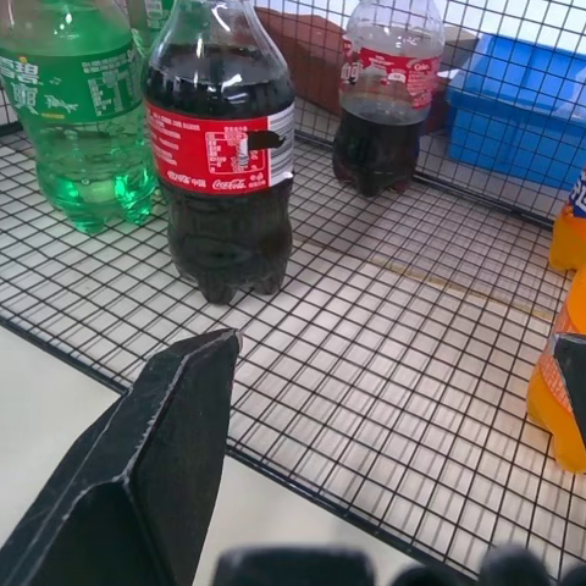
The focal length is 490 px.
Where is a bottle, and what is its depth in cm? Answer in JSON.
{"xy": [394, 37], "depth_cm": 30.3}
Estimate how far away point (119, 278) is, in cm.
26.2
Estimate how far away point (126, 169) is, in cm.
27.2
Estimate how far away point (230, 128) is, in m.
0.20
